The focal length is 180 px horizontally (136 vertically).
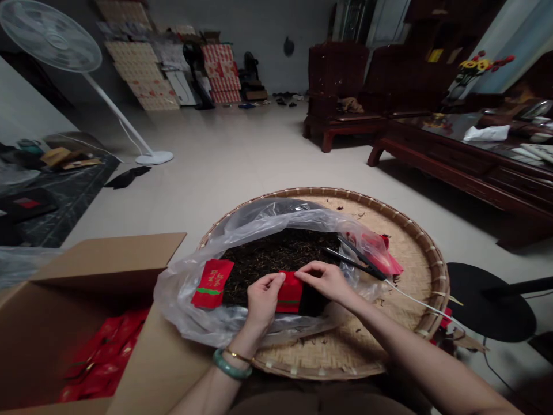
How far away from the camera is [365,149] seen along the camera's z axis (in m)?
1.941

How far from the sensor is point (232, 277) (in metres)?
0.426

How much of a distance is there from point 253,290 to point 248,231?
0.154m

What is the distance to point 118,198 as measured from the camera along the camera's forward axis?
1439mm

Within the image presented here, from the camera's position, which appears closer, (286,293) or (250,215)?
(286,293)

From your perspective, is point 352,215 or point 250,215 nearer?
point 250,215

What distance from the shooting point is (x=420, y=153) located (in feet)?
3.816

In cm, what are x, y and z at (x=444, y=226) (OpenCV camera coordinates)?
(111.6, 16.8, 108.6)

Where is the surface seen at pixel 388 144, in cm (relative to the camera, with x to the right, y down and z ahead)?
(95.0, -70.1, 142.6)

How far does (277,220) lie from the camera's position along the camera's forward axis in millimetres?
441

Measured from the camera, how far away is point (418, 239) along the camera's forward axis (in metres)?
0.519

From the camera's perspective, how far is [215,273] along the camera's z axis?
431 millimetres

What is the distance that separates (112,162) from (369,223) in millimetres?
2326

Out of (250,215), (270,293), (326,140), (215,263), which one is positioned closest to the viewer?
(270,293)

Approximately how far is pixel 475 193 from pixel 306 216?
4.116 feet

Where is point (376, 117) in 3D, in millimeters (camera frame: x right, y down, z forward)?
(1032, -1235, 1757)

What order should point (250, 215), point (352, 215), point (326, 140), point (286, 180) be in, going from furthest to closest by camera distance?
point (326, 140), point (286, 180), point (352, 215), point (250, 215)

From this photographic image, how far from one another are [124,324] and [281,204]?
2.840 ft

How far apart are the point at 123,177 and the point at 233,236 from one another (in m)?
1.812

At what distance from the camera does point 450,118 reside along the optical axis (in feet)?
7.090

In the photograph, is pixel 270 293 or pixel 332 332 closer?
pixel 270 293

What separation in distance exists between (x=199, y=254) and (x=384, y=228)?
1.928ft

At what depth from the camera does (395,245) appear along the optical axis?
0.547m
